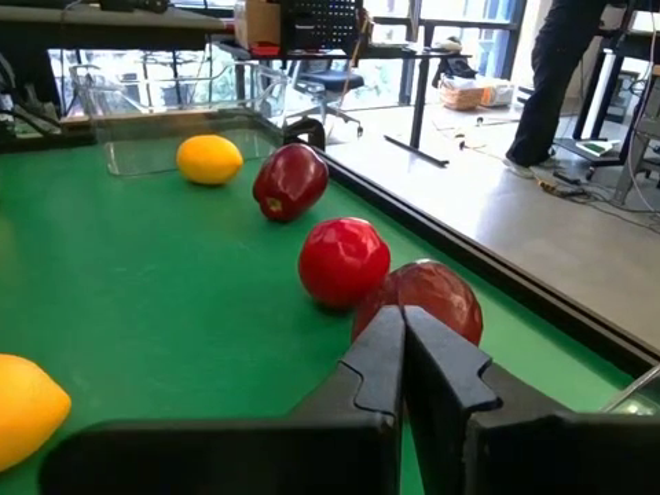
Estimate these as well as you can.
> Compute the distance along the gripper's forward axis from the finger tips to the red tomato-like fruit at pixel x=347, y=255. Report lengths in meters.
0.197
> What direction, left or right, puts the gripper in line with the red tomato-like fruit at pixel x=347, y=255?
left
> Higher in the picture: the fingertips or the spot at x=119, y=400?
the fingertips
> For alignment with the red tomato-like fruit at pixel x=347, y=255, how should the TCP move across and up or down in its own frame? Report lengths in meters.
0.025 to the left, then 0.060 down
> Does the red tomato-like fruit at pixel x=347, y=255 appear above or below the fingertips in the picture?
above
